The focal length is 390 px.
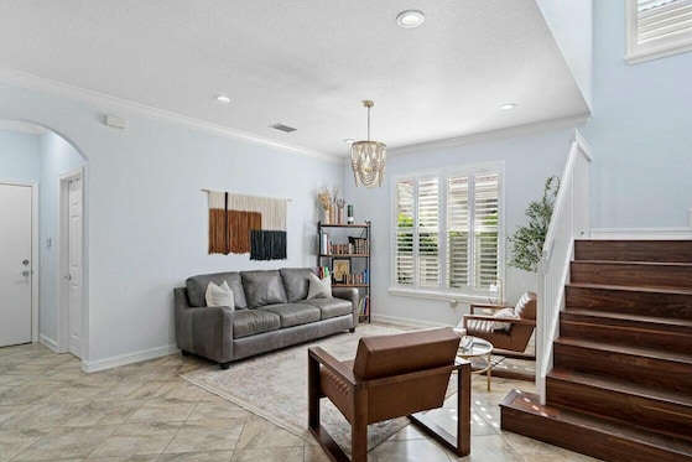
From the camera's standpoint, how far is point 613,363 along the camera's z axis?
259 centimetres

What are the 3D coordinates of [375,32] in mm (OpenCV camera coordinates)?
(210, -1375, 2728)

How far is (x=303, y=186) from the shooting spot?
6200 mm

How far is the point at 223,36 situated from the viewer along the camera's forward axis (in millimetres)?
2829

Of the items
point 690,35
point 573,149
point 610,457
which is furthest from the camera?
point 690,35

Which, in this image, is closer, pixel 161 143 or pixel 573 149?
pixel 573 149

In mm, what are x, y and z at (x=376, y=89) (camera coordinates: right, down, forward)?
(298, -1339, 3711)

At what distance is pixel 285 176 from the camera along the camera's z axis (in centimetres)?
593

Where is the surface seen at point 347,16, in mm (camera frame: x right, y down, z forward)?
(11, -1383, 2546)

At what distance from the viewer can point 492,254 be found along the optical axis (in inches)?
202

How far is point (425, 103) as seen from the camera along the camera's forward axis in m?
4.09

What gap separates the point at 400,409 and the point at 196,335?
9.18 ft

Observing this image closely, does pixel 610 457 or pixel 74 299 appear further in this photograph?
pixel 74 299

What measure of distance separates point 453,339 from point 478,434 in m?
0.89

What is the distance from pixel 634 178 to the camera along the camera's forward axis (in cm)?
425

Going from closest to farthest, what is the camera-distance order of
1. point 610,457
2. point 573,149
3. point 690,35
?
point 610,457, point 573,149, point 690,35

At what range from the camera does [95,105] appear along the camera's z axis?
4.03 meters

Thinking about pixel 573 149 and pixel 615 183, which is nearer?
pixel 573 149

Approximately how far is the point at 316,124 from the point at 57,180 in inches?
126

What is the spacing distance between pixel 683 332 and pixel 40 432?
4498 mm

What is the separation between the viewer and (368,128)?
4.86 meters

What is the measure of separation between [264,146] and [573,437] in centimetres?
489

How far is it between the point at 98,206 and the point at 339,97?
2.69m
